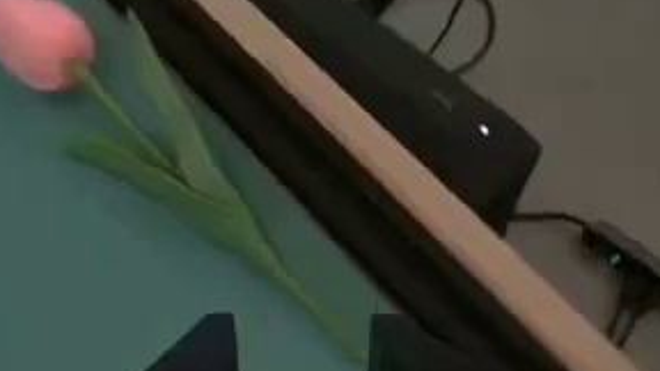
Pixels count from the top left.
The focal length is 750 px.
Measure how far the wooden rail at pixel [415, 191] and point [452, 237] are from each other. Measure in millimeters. approx 19 mm
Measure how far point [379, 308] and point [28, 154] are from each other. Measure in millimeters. approx 140 mm
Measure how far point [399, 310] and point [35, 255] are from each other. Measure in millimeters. approx 127 mm
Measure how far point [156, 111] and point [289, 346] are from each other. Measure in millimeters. approx 100 mm
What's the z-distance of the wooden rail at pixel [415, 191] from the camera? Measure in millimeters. It's about 248 mm away.
